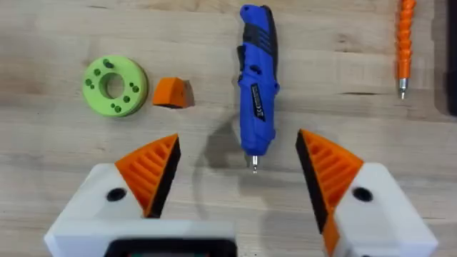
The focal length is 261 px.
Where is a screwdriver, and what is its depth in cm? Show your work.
Position in the image: (256, 75)
Endpoints: (239, 88), (278, 87)
Apparent size = √((278 − 239)² + (88 − 87)²) = 39 px
Real size ≈ 5.4 cm
Distance from the camera = focal length × real size ÷ apparent size = 261 × 5.4 ÷ 39 = 36.1 cm
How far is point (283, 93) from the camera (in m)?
0.383
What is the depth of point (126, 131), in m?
0.392
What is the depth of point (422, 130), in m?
0.376
